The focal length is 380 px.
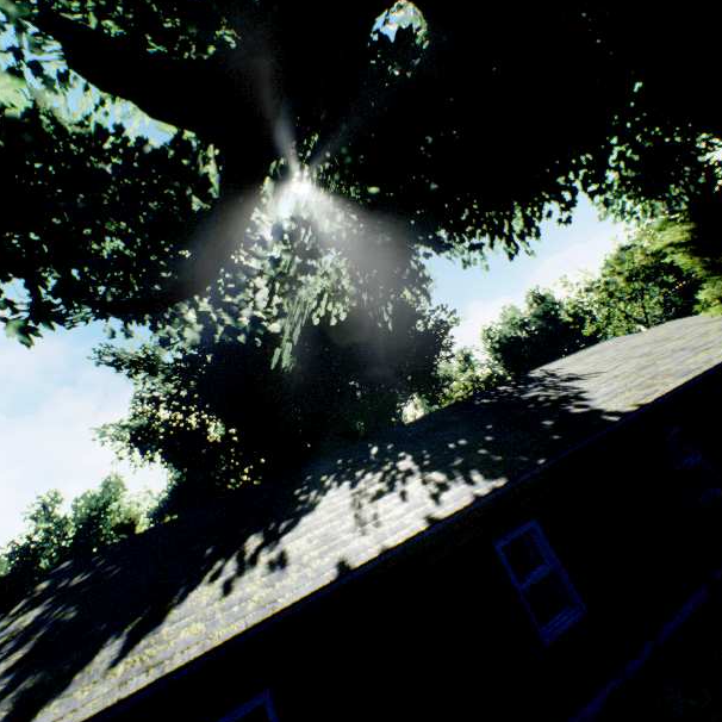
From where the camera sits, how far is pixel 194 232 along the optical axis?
4501 millimetres

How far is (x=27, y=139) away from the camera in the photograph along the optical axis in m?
4.71

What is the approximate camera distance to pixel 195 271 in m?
4.00

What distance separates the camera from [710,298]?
26777mm

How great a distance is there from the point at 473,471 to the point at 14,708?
6352 mm

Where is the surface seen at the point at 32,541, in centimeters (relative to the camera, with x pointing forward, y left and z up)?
(6699, 5763, -3162)

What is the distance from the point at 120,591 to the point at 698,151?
57.1 ft

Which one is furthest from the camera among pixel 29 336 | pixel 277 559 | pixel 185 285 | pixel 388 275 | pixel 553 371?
pixel 553 371

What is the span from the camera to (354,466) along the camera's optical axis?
30.8 ft

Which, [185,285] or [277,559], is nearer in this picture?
[185,285]

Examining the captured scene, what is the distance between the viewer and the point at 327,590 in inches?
181

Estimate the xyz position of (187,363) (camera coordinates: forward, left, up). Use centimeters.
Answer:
(2577, 1177, -19)

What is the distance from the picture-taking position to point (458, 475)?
659 centimetres

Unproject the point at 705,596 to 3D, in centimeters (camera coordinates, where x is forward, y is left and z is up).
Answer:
(715, -636, -434)

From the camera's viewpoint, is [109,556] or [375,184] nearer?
[109,556]

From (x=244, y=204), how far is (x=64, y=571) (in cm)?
916

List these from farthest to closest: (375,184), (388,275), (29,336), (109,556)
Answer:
(388,275), (375,184), (109,556), (29,336)

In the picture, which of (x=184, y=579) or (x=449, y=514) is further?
(x=184, y=579)

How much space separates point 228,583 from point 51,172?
32.4 feet

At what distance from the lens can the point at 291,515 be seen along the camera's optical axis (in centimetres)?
729

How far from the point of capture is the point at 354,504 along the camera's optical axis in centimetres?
680

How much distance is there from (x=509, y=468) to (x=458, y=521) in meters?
1.34

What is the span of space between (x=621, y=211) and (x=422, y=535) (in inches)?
469
